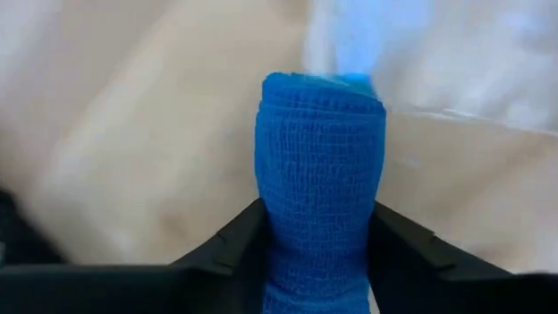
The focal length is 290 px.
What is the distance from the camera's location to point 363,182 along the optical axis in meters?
0.08

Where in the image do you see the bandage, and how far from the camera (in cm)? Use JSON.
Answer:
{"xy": [320, 185], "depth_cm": 8.2}

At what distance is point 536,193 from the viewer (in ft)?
0.37

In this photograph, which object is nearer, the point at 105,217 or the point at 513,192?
the point at 513,192

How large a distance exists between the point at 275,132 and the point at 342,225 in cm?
3.3

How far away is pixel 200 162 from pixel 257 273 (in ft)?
0.23

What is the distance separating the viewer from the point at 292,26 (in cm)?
11.7

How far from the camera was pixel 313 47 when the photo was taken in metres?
0.12

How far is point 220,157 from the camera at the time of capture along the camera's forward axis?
5.18 inches

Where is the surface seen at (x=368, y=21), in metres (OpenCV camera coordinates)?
(0.035, -0.053, 0.113)

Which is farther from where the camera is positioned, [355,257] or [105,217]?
[105,217]

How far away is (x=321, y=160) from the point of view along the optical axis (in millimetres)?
80

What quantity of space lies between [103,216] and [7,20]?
10.1cm

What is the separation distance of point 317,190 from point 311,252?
0.064 ft

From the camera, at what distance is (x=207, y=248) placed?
67mm

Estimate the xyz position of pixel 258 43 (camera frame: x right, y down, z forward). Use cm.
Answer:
(-0.8, -4.7, 12.0)

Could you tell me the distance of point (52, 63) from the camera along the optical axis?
136 millimetres

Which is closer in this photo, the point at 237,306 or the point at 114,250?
the point at 237,306
